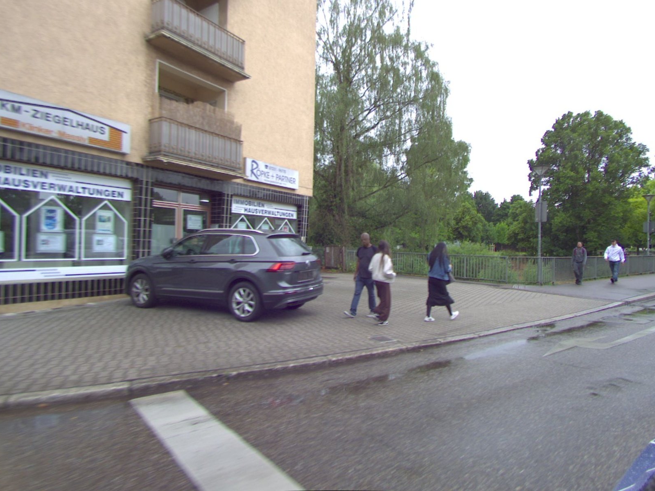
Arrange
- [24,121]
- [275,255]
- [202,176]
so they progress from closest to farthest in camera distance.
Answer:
[275,255] < [24,121] < [202,176]

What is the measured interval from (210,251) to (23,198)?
31.3ft

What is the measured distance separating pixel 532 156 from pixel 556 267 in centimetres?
5233

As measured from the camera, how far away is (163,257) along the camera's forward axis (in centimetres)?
831

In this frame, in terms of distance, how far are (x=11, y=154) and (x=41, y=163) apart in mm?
592

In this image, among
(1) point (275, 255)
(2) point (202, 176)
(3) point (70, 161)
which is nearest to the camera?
(1) point (275, 255)

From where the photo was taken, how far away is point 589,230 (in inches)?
2087

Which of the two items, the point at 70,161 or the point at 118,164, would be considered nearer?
the point at 70,161

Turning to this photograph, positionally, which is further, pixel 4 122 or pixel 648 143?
pixel 648 143

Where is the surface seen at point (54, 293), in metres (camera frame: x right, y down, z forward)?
(-5.66, 0.96, 8.59)

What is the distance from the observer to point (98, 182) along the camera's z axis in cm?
940

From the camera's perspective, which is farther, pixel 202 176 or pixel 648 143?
pixel 648 143

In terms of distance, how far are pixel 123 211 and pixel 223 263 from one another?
4.61 metres

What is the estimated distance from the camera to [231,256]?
7.58 meters

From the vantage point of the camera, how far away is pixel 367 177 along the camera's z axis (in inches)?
1181

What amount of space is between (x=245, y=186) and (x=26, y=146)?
5.80 metres

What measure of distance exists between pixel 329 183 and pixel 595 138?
147ft

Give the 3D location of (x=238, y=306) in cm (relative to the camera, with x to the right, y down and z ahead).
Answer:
(-162, 105, 739)

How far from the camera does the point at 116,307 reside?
8628 millimetres

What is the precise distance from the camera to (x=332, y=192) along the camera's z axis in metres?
26.5

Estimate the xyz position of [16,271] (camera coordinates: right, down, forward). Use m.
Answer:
(-6.06, 0.48, 8.10)

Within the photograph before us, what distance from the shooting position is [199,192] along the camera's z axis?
12.0m

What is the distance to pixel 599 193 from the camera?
2012 inches
